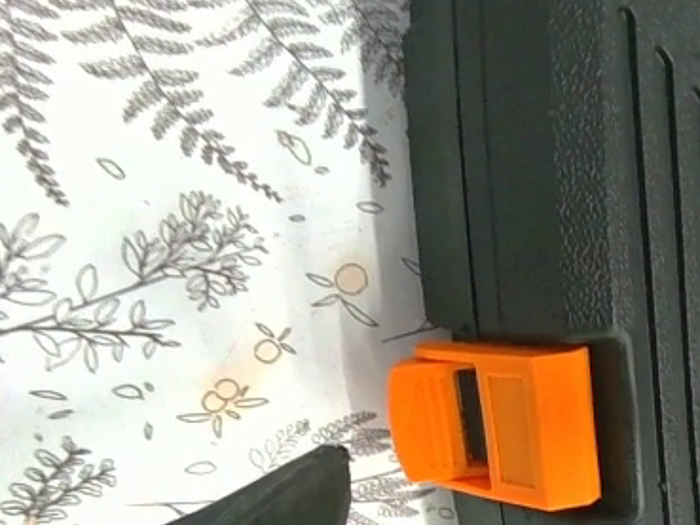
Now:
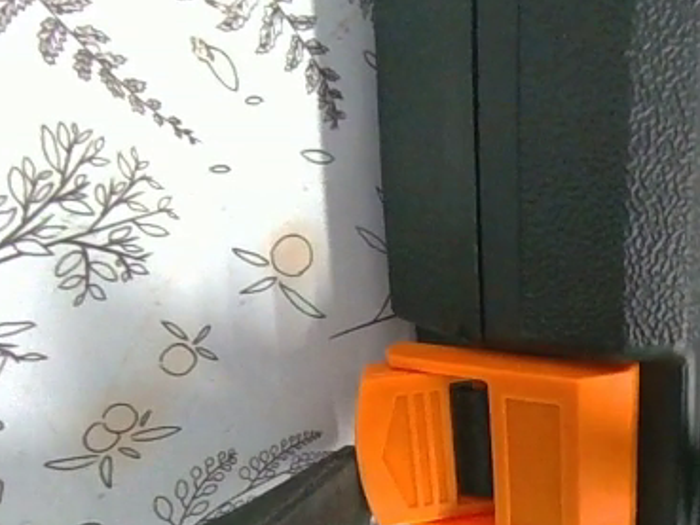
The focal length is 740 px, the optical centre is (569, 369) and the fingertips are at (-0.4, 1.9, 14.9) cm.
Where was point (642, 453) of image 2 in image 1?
[598, 420]
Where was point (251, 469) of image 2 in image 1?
[321, 436]
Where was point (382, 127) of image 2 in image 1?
[413, 183]
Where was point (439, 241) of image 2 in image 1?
[446, 262]
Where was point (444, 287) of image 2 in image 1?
[452, 296]
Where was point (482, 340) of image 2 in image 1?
[478, 335]
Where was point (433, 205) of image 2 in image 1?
[442, 236]
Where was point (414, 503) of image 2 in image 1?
[434, 464]
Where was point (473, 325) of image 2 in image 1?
[470, 323]
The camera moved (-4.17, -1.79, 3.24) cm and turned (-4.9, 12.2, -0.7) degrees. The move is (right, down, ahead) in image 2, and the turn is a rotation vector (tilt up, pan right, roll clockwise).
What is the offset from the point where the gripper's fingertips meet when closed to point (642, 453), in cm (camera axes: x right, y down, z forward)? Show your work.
Match in image 1: (598, 420)
Lens distortion: small
Without the rotation = (598, 420) rotated by (4.9, -12.2, 0.7) degrees = (439, 356)
Shift in x = 439 - 642 = -203 px
Pixels from centre = 439 - 569 = -130 px
Depth = (focal length × move right - pixels from centre × move ahead) / shift = (740 × (-4.17) - (-130) × 3.24) / (-203) = (-3085.8 - (-421.2)) / (-203) = -2664.6 / (-203) = 13.1 cm
Right of the camera = (x - centre x) × depth / focal length = (642 - 569) × 13.1 / 740 = 1.3 cm
Down from the camera = (y - centre y) × depth / focal length = (453 - 369) × 13.1 / 740 = 1.5 cm
Offset = (right, down, depth) - fingertips = (1.3, 1.5, 13.1) - (-0.4, 1.9, 14.9) = (1.7, -0.4, -1.8) cm
Would the fingertips close on that exact spot? maybe
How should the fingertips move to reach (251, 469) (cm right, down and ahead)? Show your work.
Match in image 1: (321, 436)
Lens distortion: small
Without the rotation = (321, 436) rotated by (4.9, -12.2, 0.7) degrees = (130, 372)
Shift in x = 130 - 251 = -121 px
Pixels from centre = 130 - 569 = -439 px
Depth = (focal length × move right - pixels from centre × move ahead) / shift = (740 × (-4.17) - (-439) × 3.24) / (-121) = (-3085.8 - (-1422.36)) / (-121) = -1663.44 / (-121) = 13.7 cm
Right of the camera = (x - centre x) × depth / focal length = (251 - 569) × 13.7 / 740 = -5.9 cm
Down from the camera = (y - centre y) × depth / focal length = (469 - 369) × 13.7 / 740 = 1.9 cm
Offset = (right, down, depth) - fingertips = (-5.9, 1.9, 13.7) - (-0.4, 1.9, 14.9) = (-5.5, 0.0, -1.2) cm
Would the fingertips close on that exact spot? no
